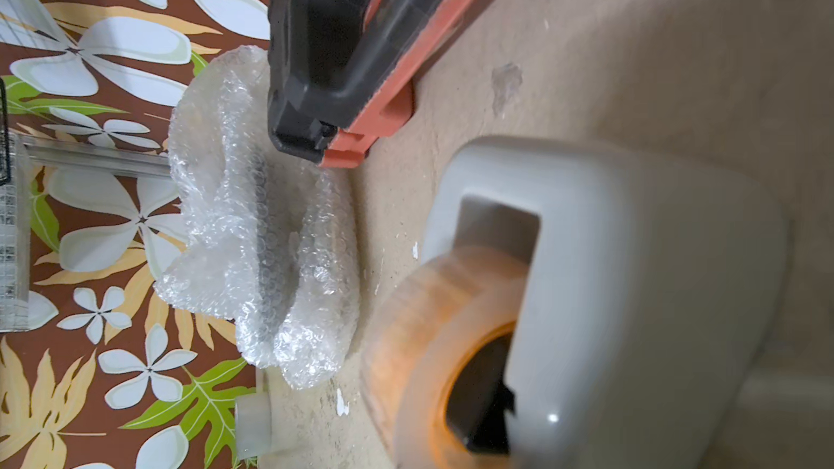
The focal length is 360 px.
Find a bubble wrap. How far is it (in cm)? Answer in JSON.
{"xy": [266, 266], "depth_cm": 22.9}
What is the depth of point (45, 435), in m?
0.613
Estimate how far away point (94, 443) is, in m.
0.647
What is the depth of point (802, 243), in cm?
6.8
